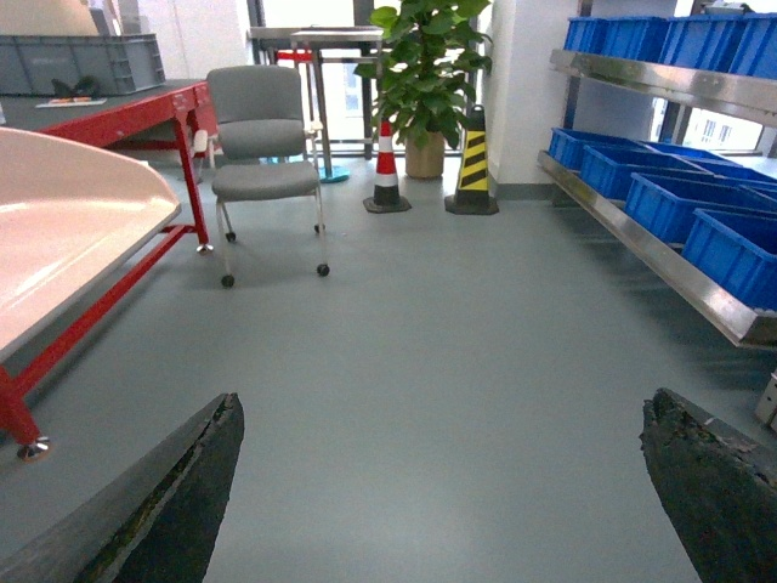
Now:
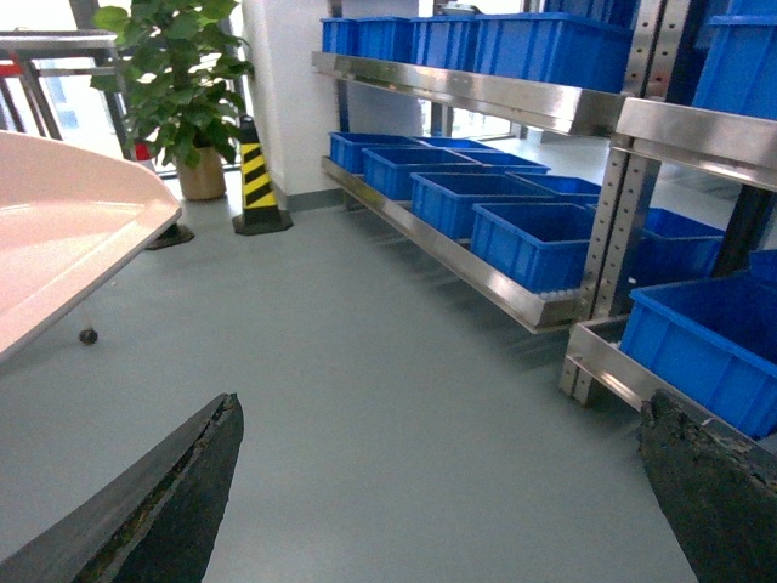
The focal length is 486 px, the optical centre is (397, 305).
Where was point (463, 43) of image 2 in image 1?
[722, 42]
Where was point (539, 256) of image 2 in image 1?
[762, 268]
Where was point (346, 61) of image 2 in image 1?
[587, 59]
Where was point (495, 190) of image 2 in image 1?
[724, 202]
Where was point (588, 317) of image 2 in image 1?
out of view
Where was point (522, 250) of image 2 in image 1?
[743, 260]
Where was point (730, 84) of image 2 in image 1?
out of view
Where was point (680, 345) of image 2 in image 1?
out of view
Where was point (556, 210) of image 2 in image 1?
out of view
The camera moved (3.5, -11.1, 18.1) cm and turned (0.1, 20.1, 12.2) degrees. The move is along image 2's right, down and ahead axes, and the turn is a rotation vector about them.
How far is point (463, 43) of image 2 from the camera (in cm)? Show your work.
Same point in image 1: (722, 42)
Lens distortion: small
Corrected for the turn = (722, 42) rotated by (-0.1, -20.1, -12.2) degrees = (465, 39)
Parallax in y = 39 - 43 = -4 px, too small to triangulate
Depth: about 142.3 cm
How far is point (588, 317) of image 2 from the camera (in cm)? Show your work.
Same point in image 1: out of view, so can't triangulate
Depth: about 134.9 cm
